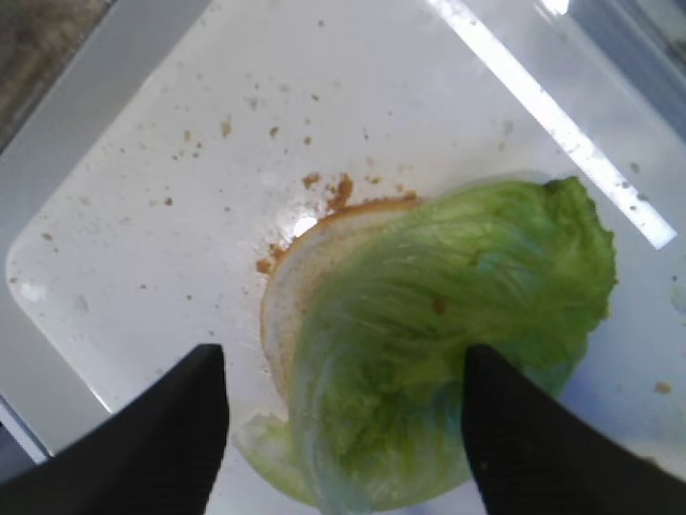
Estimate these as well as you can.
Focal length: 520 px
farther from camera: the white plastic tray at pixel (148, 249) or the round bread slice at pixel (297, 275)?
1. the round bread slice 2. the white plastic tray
2
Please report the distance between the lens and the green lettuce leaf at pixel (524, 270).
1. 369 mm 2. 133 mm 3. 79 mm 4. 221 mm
2
